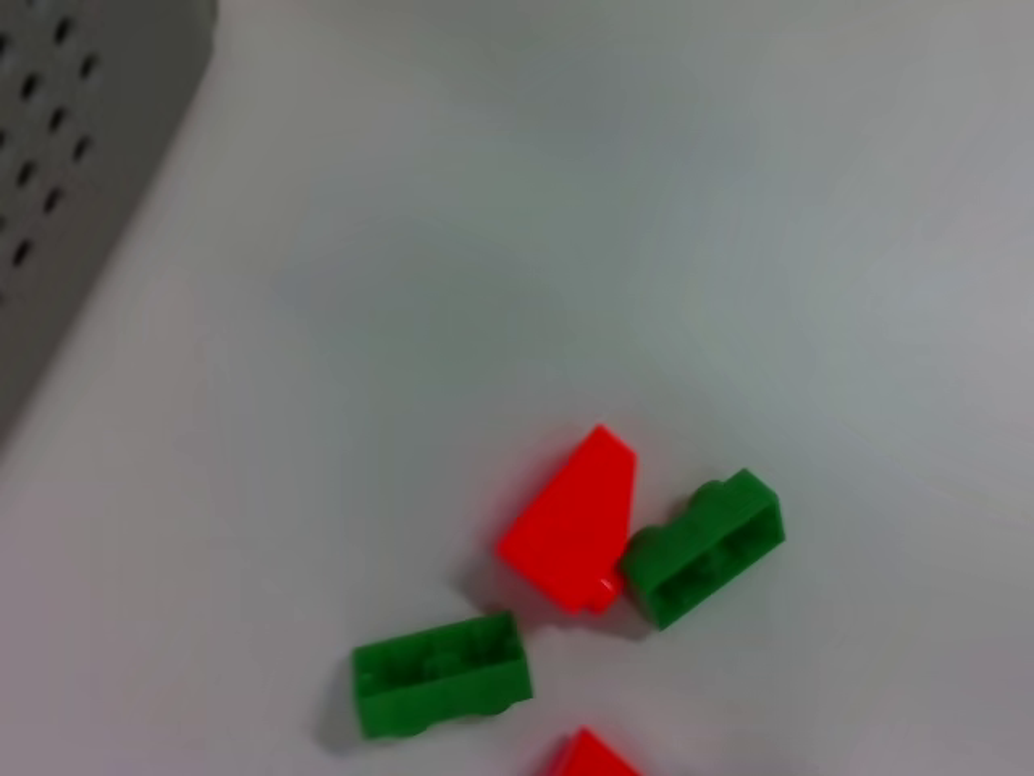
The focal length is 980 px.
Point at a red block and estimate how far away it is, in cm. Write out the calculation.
Position in the image: (569, 540)
Opposite edges: (541, 589), (634, 477)
Size in the image = √((634 − 541)² + (589 − 477)²) = 146 px
Physical size ≈ 2.7 cm
Depth = focal length × physical size / size in the image = 980 × 2.7 / 146 = 18.1 cm
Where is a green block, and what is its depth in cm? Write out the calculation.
Position in the image: (676, 565)
Opposite edges: (634, 593), (772, 492)
Size in the image = √((772 − 634)² + (593 − 492)²) = 171 px
Physical size ≈ 3.2 cm
Depth = focal length × physical size / size in the image = 980 × 3.2 / 171 = 18.3 cm
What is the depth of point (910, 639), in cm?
19.3
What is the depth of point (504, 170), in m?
0.209
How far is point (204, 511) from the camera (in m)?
0.193
